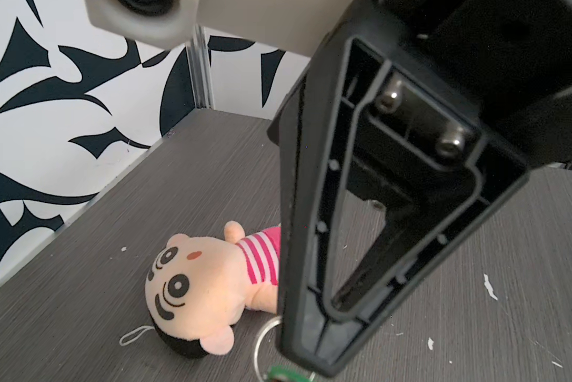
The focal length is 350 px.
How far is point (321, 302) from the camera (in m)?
0.091
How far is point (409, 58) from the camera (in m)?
0.095
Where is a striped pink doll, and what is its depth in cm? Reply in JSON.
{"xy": [198, 285], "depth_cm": 32.5}
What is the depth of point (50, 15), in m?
0.481
